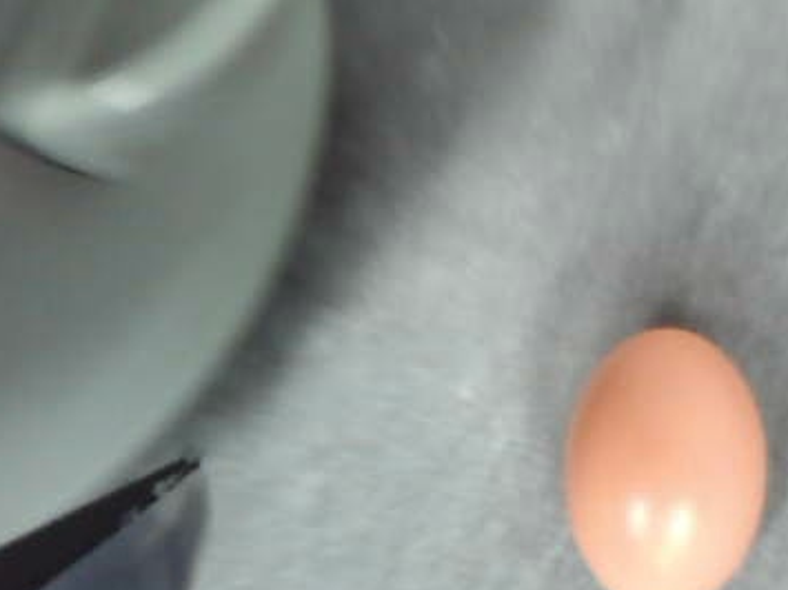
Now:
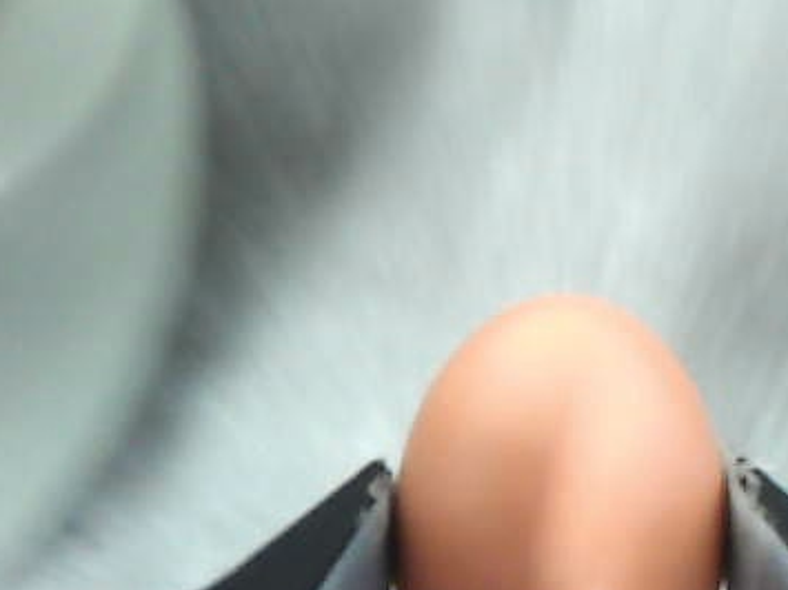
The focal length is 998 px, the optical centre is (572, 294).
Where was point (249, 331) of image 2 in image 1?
[361, 276]
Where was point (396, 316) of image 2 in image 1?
[497, 270]
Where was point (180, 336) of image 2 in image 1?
[298, 277]
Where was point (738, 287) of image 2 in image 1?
out of view
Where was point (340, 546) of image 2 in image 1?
on the gripper
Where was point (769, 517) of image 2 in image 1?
on the gripper
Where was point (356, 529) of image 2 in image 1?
on the gripper
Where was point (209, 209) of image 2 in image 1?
[333, 163]
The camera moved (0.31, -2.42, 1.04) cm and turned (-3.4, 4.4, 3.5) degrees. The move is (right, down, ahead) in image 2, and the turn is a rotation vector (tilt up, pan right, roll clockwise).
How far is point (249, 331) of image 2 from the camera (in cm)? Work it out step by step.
Match in image 1: (361, 276)
Lens distortion: small
Without the rotation = (361, 276) rotated by (3.4, -4.4, -3.5) degrees = (276, 231)
Disparity in y = 231 - 331 = -100 px
Pixels from centre = 231 - 294 = -63 px
Depth = (focal length * move down - pixels from centre * move ahead) / disparity = (998 * (-2.42) - (-63) * 1.04) / (-100) = (-2415.16 - (-65.52)) / (-100) = -2349.64 / (-100) = 23.5 cm
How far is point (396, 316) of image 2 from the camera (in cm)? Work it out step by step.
Match in image 1: (497, 270)
Lens distortion: small
Without the rotation = (497, 270) rotated by (3.4, -4.4, -3.5) degrees = (416, 217)
Disparity in y = 217 - 316 = -99 px
Pixels from centre = 217 - 294 = -77 px
Depth = (focal length * move down - pixels from centre * move ahead) / disparity = (998 * (-2.42) - (-77) * 1.04) / (-99) = (-2415.16 - (-80.08)) / (-99) = -2335.08 / (-99) = 23.6 cm
